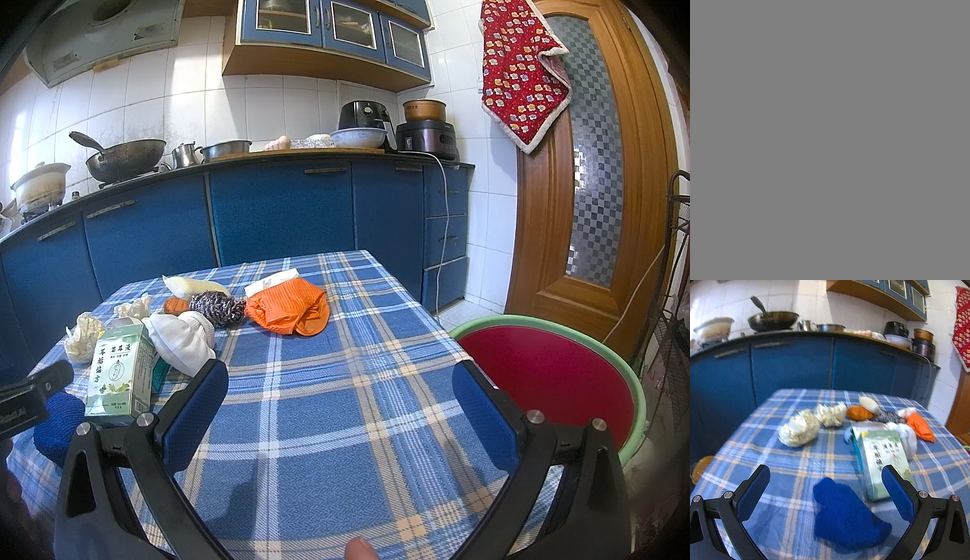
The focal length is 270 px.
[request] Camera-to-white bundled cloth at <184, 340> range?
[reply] 18.3 centimetres.
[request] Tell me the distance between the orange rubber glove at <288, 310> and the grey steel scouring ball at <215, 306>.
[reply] 8.4 centimetres.
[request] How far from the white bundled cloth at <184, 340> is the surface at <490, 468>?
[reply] 23.1 centimetres.
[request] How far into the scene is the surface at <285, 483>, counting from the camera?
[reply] 11.1 centimetres.
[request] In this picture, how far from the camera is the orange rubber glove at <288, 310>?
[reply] 25.9 centimetres.
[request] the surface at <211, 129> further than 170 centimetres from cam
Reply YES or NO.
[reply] NO.
